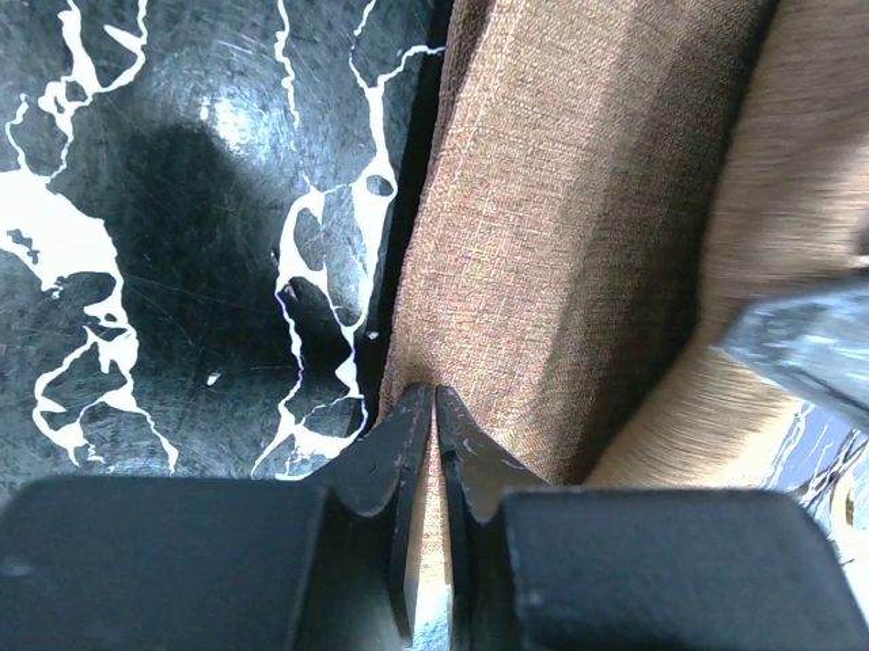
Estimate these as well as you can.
Q1. how far do I still have to push forward to be even with the cloth seen at (547, 301)
Use a full sentence.
A1. Projected onto the approach axis, the distance from the fingertips to the cloth seen at (547, 301) comes to 0.026 m.

Q2. how far left or right do the fingers have to go to be in line with the cloth seen at (547, 301)
Use a full sentence.
A2. Taken left-right from the claw, the cloth seen at (547, 301) is located 0.035 m right.

